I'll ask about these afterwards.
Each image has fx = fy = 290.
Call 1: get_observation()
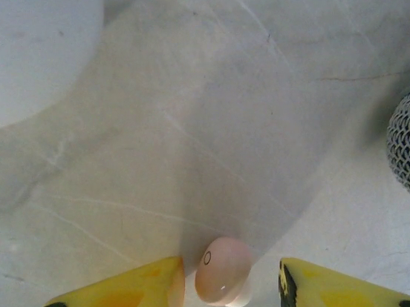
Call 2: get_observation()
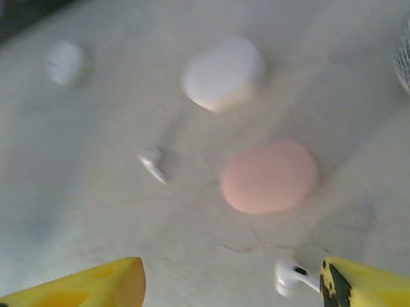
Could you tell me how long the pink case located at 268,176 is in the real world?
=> roughly 6.0 centimeters
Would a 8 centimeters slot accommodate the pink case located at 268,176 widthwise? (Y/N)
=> Y
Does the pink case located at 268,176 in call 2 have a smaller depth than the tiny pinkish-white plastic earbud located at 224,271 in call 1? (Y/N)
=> N
